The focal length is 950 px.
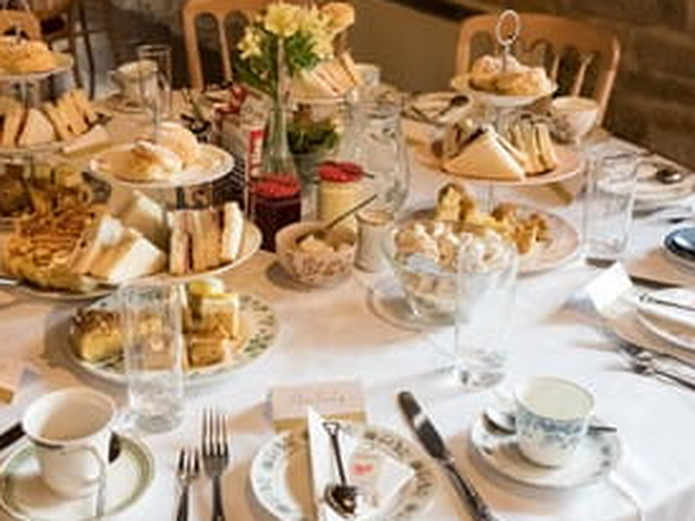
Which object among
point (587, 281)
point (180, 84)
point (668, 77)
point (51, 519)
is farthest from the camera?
point (180, 84)

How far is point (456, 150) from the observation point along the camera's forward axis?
157cm

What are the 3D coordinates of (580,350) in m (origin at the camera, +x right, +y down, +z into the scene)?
(0.30, 0.12, 1.26)

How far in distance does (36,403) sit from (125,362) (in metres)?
0.14

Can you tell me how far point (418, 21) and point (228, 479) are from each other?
2.70m

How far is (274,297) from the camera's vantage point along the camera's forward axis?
1.34 metres

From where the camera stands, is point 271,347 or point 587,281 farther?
point 587,281

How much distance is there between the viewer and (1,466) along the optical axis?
98 centimetres

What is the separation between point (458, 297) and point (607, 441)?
24cm

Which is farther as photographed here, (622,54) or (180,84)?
(180,84)

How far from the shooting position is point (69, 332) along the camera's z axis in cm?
122

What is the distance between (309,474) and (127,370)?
257mm

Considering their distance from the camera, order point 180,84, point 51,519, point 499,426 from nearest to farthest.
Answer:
point 51,519 → point 499,426 → point 180,84

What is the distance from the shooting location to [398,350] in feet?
4.06

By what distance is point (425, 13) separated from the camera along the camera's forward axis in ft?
11.2

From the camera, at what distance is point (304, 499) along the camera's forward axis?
97 cm

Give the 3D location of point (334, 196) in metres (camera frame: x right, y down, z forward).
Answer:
(-0.02, -0.10, 1.45)

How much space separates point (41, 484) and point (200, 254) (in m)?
0.41

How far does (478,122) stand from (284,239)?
0.54 meters

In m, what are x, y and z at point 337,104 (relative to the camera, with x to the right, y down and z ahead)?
(-0.02, -0.28, 1.71)

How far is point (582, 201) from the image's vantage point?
5.50 ft

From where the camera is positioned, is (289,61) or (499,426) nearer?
(499,426)

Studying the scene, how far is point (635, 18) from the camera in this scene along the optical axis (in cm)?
285
